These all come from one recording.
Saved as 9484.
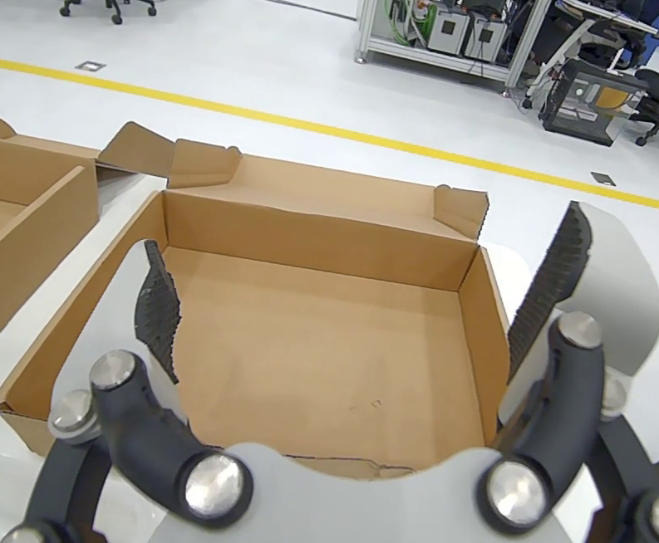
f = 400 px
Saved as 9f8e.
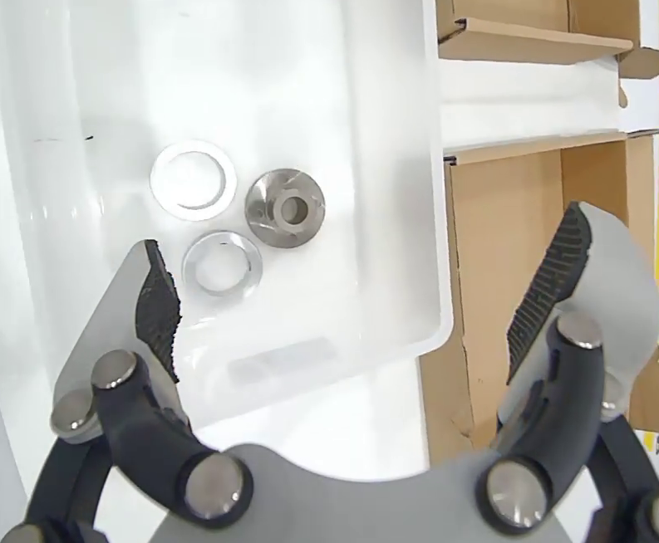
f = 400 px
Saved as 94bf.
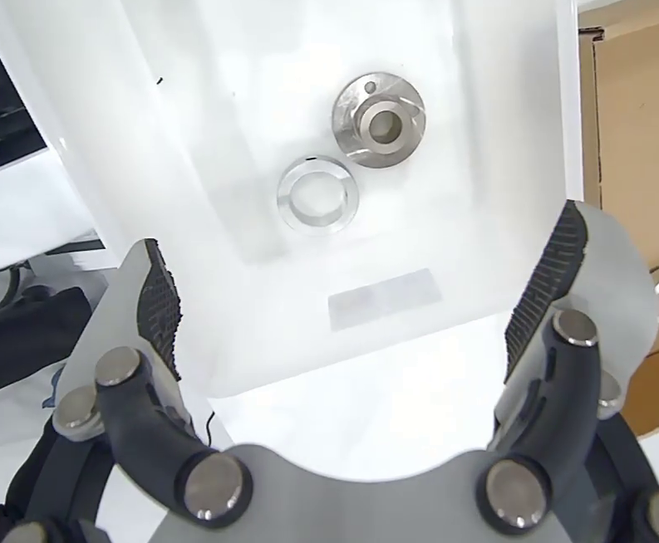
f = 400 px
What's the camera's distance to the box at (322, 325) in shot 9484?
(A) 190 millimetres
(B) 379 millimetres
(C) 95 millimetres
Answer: B
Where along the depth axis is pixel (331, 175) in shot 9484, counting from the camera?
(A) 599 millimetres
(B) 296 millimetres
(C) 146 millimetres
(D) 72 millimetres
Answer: A
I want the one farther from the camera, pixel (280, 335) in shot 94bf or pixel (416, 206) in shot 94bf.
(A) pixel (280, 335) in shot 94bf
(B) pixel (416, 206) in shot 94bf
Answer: B
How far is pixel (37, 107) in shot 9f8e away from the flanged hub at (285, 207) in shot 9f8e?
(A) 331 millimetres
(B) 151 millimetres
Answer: B
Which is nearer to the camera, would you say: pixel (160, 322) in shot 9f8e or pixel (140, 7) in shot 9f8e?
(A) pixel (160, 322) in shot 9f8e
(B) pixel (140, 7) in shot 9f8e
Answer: A
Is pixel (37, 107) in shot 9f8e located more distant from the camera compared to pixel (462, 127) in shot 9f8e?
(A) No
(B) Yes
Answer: A
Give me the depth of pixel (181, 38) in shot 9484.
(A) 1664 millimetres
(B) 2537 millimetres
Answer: B
